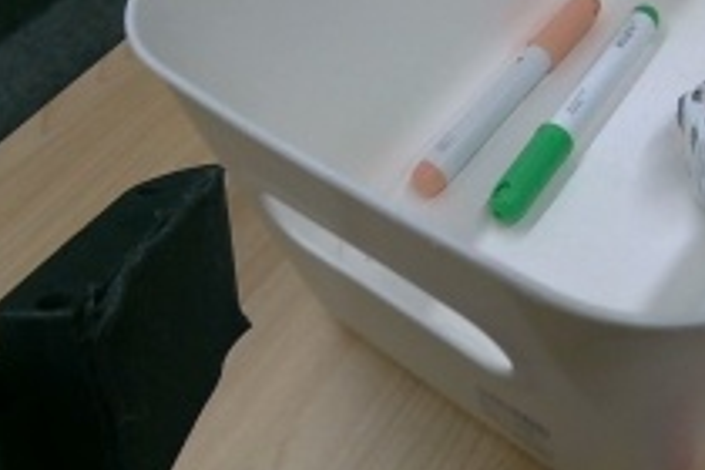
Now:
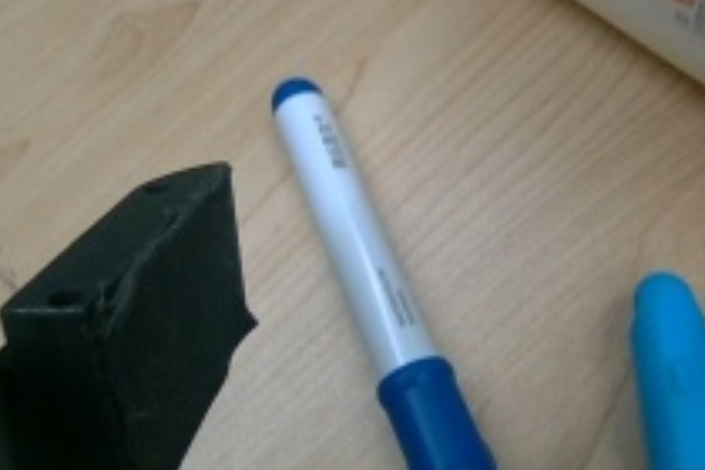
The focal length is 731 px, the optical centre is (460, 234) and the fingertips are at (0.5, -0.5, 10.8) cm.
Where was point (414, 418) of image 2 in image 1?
out of view
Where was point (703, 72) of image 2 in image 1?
[527, 445]
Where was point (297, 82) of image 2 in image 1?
out of view
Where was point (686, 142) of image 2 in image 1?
out of view
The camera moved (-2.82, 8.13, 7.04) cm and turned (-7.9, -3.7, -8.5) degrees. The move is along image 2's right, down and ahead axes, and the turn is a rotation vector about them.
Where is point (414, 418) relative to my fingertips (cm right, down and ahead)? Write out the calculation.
In image 1: out of view, so can't triangulate
Depth ~ 15.2 cm
Right of the camera = (x - centre x) * depth / focal length = (414 - 460) * 15.2 / 731 = -1.0 cm
Down from the camera = (y - centre y) * depth / focal length = (418 - 234) * 15.2 / 731 = 3.8 cm
From the fingertips = (right, down, depth) - fingertips = (-1.0, 3.8, 15.2) - (0.5, -0.5, 10.8) = (-1.5, 4.3, 4.4) cm
Between the fingers? no
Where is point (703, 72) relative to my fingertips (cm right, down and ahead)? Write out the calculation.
In image 1: (527, 445)
Lens distortion: small
With the camera's turn undone = (527, 445) rotated by (7.9, 3.7, 8.5) degrees = (548, 351)
Shift in y = 351 - 72 = 279 px
Pixels from centre = 351 - 234 = 117 px
Depth = (focal length * move down - pixels from centre * move ahead) / shift = (731 * 8.13 - 117 * 7.04) / 279 = (5943.03 - 823.68) / 279 = 5119.35 / 279 = 18.3 cm
Right of the camera = (x - centre x) * depth / focal length = (703 - 460) * 18.3 / 731 = 6.1 cm
Down from the camera = (y - centre y) * depth / focal length = (72 - 234) * 18.3 / 731 = -4.1 cm
From the fingertips = (right, down, depth) - fingertips = (6.1, -4.1, 18.3) - (0.5, -0.5, 10.8) = (5.6, -3.6, 7.5) cm
Between the fingers? no
